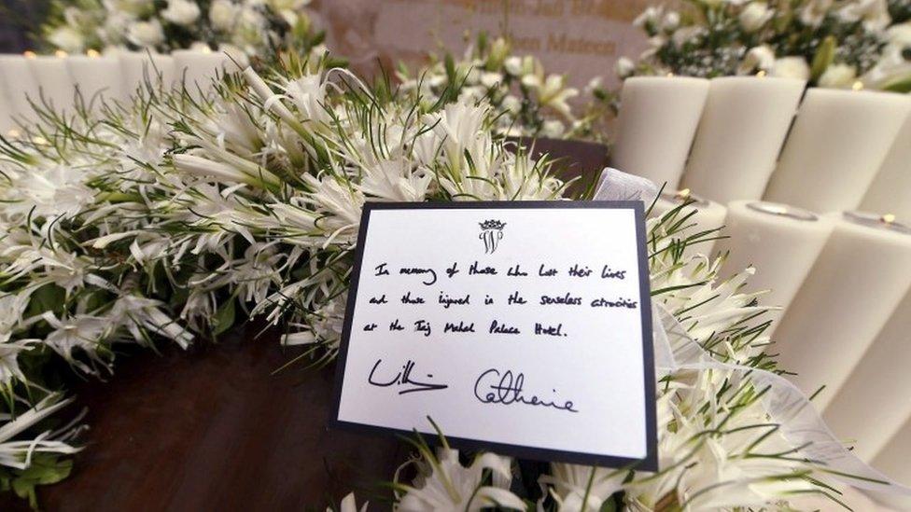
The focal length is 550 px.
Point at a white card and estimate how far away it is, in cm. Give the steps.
Pixel: (505, 327)
Endpoints: (348, 299), (651, 355)
Apparent size = √((651 − 348)² + (355 − 299)²) = 308 px
Actual size ≈ 14.9 cm
Distance = focal length × actual size ÷ apparent size = 550 × 14.9 ÷ 308 = 26.6 cm
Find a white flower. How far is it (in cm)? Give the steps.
Pixel: (459, 484)
Endpoints: (404, 488), (509, 481)
Apparent size = √((509 − 404)² + (488 − 481)²) = 105 px
Actual size ≈ 4.7 cm
Distance = focal length × actual size ÷ apparent size = 550 × 4.7 ÷ 105 = 24.6 cm
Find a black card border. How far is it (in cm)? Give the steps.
Pixel: (511, 447)
Endpoints: (348, 293), (653, 377)
Apparent size = √((653 − 348)² + (377 − 293)²) = 316 px
Actual size ≈ 14.1 cm
Distance = focal length × actual size ÷ apparent size = 550 × 14.1 ÷ 316 = 24.5 cm
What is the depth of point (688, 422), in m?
0.261
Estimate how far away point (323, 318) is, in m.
0.339
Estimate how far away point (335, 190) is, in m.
0.329
